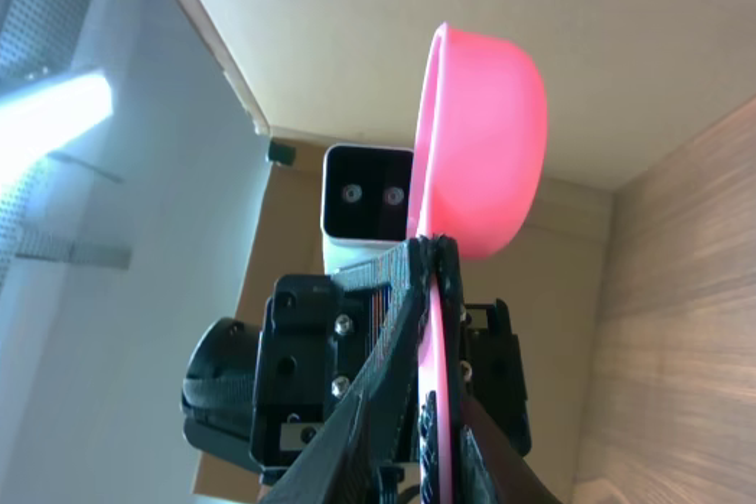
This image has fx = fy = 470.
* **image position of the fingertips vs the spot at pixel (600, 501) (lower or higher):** Higher.
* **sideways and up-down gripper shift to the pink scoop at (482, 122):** Right 18 millimeters and up 49 millimeters.
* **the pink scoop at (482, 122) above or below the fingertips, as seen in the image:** Above.
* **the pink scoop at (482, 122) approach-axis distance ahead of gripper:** 53 millimeters.
